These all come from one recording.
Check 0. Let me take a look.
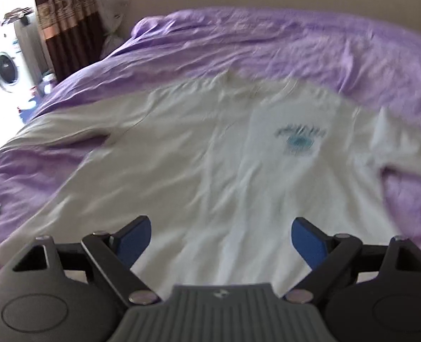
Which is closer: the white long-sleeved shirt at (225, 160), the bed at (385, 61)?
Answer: the white long-sleeved shirt
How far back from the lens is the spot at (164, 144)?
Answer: approx. 49.3 centimetres
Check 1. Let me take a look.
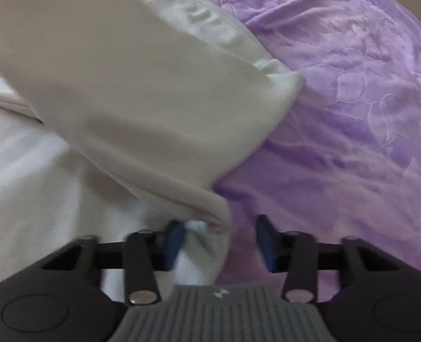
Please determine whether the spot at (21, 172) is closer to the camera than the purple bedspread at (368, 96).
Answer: yes
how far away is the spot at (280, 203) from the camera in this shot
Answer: approx. 19.0 centimetres
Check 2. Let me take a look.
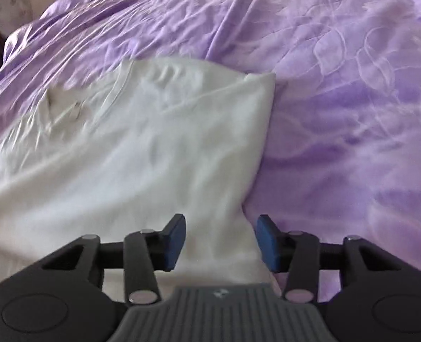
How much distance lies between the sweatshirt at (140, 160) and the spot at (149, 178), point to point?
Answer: approx. 2.7 centimetres
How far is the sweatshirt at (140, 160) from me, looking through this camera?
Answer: approx. 26.7 centimetres
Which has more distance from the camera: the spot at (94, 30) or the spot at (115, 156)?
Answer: the spot at (94, 30)
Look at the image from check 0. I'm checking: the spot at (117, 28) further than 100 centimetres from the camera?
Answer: yes
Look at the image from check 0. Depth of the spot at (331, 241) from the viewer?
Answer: approx. 9.4 centimetres
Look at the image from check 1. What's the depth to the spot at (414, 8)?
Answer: approx. 112.8 centimetres
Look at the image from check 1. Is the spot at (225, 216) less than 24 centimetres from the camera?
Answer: yes
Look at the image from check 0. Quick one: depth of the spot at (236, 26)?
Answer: approx. 96.8 centimetres
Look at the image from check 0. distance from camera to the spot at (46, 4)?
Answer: approx. 119.8 centimetres
